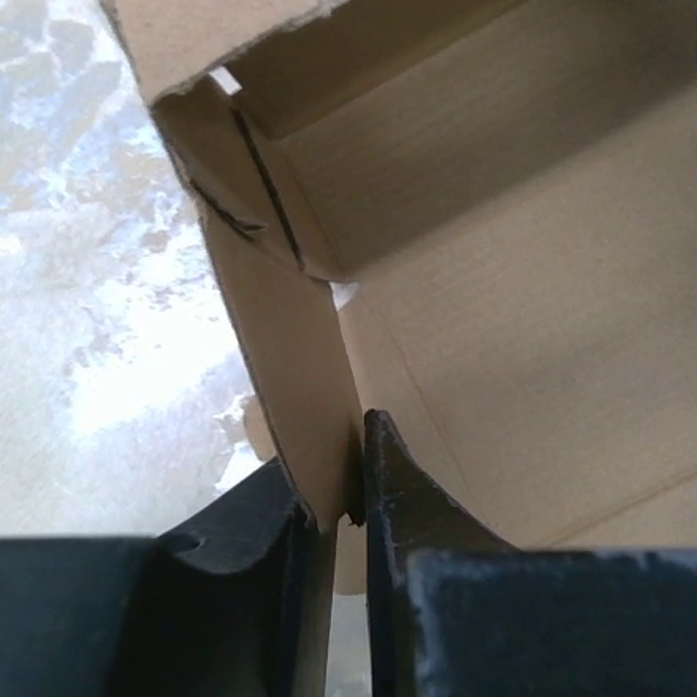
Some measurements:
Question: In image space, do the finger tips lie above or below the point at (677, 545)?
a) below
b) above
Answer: b) above

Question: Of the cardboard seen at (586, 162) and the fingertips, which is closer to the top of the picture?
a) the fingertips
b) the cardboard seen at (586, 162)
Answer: b) the cardboard seen at (586, 162)

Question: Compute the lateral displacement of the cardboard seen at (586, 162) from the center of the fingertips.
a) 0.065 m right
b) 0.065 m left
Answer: a) 0.065 m right

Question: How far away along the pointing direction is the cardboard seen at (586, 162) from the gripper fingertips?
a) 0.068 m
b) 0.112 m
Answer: a) 0.068 m

